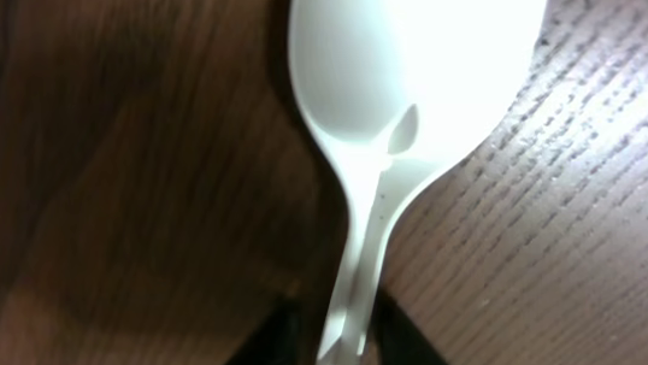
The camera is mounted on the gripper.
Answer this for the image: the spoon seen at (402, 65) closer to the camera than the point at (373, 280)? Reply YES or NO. YES
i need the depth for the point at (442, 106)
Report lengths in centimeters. ~6.3 centimeters
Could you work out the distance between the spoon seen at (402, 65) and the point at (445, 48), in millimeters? ~7 millimeters
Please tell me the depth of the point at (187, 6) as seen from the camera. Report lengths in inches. ~2.5 inches
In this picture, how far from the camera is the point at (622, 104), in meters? ~0.068 meters
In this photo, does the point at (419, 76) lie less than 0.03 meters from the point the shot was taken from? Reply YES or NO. NO
